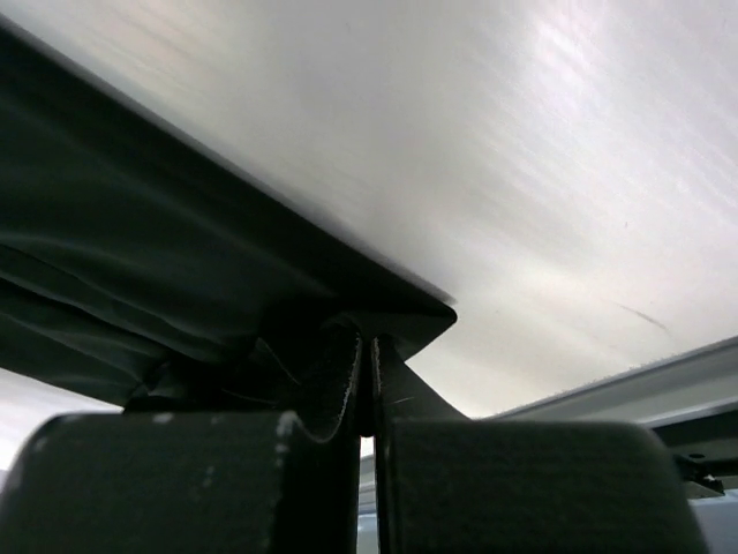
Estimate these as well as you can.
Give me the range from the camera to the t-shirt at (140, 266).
It's about 0.154 meters away.
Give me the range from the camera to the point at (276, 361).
It's about 0.179 meters away.
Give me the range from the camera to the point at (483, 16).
It's about 0.082 meters away.
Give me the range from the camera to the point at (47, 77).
It's about 0.106 meters away.
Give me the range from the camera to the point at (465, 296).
It's about 0.151 meters away.
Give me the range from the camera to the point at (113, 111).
It's about 0.111 meters away.
